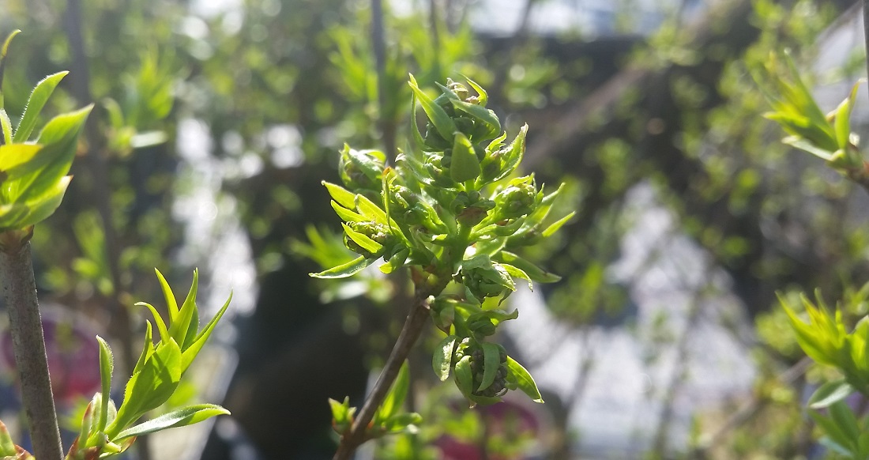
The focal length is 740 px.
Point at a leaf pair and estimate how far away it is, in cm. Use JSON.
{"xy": [148, 382], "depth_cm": 13.7}
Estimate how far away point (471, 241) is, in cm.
13.8
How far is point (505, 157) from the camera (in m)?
0.133
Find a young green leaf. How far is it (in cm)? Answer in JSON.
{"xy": [174, 420], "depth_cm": 13.3}
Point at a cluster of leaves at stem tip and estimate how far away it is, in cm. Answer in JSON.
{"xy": [450, 232], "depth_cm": 13.7}
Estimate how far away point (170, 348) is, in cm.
13.6
